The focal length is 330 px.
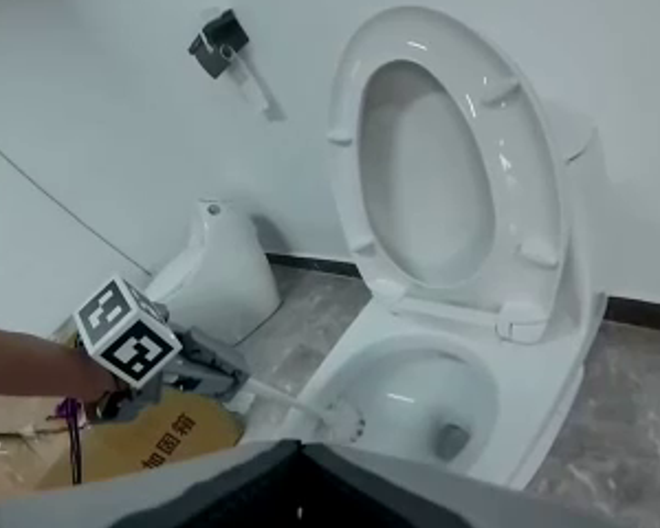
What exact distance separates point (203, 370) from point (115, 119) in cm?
181.9

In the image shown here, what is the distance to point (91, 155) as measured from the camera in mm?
1483

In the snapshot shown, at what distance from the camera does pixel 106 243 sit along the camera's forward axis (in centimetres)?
157.4

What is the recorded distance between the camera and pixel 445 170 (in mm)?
445

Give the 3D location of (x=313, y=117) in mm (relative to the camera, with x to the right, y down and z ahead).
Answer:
(-44, -436, 948)

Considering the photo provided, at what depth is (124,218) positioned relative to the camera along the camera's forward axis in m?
1.62

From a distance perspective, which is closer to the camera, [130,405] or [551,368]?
[130,405]

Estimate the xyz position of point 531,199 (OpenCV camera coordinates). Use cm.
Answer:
(21.7, -7.1, 33.3)

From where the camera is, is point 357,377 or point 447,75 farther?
point 357,377

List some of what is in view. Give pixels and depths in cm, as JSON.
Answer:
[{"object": "bowl", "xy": [432, 388], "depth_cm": 59.7}]

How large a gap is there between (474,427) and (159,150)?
1932 mm

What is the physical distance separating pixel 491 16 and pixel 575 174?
0.38m

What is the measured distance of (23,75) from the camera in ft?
3.94

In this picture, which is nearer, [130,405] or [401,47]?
[130,405]

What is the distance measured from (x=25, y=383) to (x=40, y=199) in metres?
1.71

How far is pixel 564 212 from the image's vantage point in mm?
315

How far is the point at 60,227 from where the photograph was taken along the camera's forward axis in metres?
1.42

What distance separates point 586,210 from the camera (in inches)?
13.93
